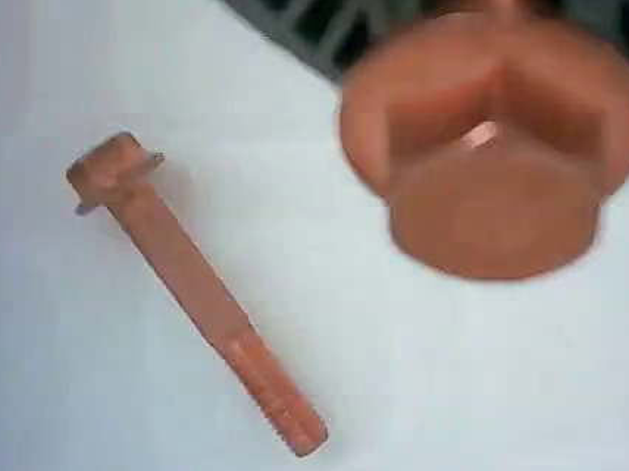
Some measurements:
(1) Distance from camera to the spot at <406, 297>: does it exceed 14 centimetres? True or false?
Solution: True
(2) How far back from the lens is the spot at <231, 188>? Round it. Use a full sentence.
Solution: The range from the camera to the spot at <231, 188> is 29 centimetres.
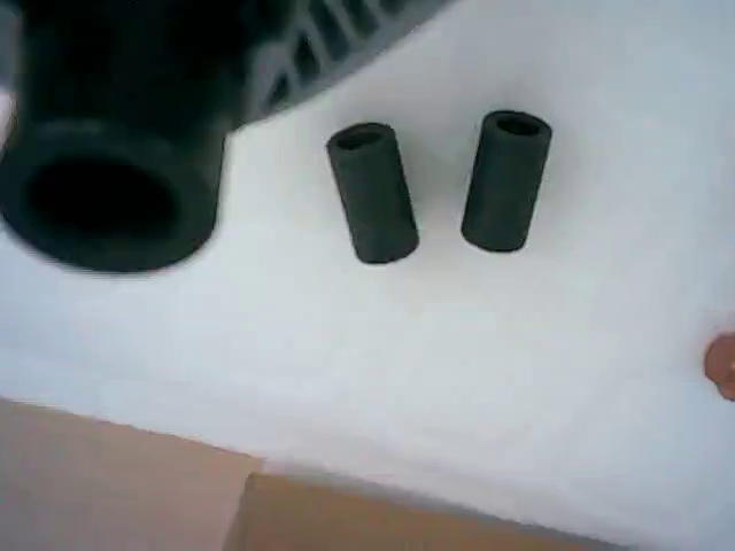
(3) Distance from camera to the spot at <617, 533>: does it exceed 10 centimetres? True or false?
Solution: True
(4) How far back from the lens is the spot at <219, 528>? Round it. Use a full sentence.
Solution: The range from the camera to the spot at <219, 528> is 23 centimetres.
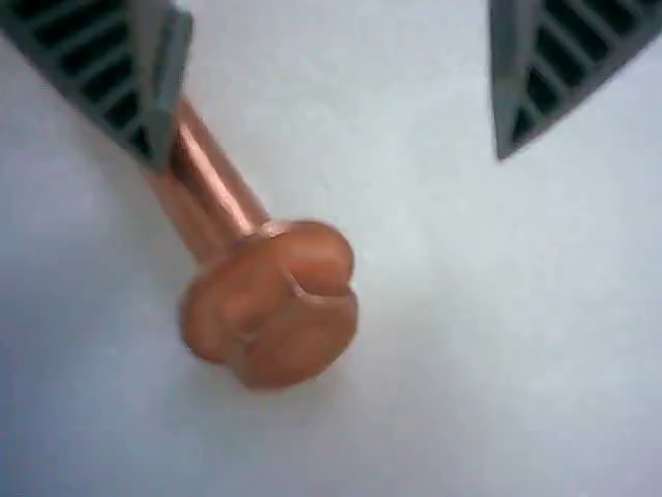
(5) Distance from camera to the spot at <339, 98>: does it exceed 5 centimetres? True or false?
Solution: True
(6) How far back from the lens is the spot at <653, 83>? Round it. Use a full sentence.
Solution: The range from the camera to the spot at <653, 83> is 10 centimetres.
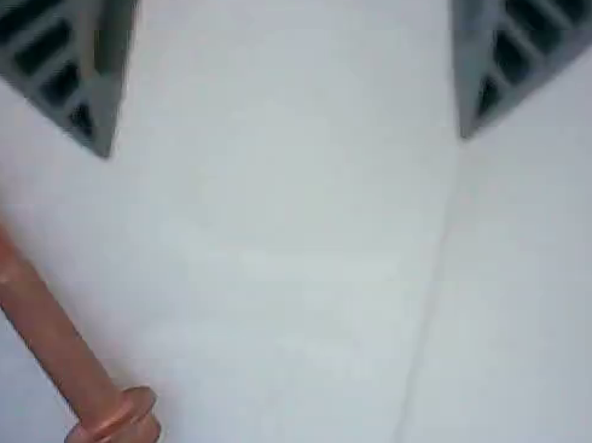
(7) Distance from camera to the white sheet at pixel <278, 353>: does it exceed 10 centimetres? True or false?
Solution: True
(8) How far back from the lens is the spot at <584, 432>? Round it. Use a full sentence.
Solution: The range from the camera to the spot at <584, 432> is 21 centimetres.
